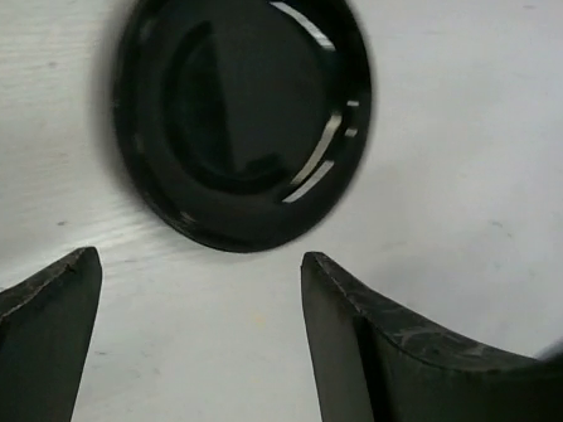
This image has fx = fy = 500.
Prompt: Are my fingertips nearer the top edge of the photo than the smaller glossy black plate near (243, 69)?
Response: No.

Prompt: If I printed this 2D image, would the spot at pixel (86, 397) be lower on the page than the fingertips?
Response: Yes.

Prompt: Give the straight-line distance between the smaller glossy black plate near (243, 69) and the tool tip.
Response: Around 13 centimeters, I'd say.

